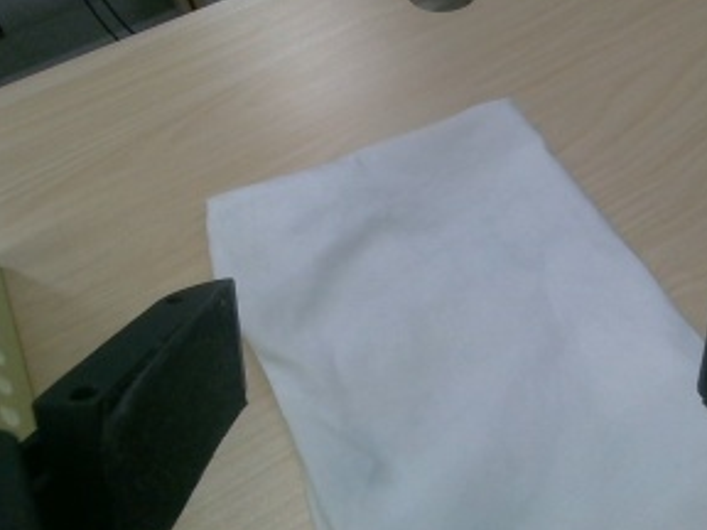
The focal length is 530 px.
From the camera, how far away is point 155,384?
0.071 m

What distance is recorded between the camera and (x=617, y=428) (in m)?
0.190

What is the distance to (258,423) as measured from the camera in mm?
228

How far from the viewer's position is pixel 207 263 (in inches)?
10.72

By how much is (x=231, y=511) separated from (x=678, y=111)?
300 mm

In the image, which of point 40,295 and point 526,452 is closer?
point 526,452

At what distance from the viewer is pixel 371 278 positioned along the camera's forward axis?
25.2 centimetres

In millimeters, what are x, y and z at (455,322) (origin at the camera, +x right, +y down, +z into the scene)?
(46, 26, 235)

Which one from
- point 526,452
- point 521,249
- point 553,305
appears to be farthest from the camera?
point 521,249

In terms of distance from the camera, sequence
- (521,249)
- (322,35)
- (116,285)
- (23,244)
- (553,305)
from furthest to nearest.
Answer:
(322,35), (23,244), (116,285), (521,249), (553,305)

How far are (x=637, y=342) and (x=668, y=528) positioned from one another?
70 mm

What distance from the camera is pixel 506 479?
189 millimetres

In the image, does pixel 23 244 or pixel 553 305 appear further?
pixel 23 244

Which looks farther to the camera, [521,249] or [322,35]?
[322,35]

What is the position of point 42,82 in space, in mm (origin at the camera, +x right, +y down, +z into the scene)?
(-195, -116, 363)

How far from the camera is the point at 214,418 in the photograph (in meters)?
0.088

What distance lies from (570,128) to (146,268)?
23.5cm

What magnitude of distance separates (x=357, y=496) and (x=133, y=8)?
168.2 centimetres

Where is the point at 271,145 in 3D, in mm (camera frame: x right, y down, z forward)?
(-45, -67, 308)

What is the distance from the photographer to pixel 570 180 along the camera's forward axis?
255 millimetres

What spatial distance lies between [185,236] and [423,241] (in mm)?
121

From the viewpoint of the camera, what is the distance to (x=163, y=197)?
0.978ft

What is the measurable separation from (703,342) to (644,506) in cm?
7.3
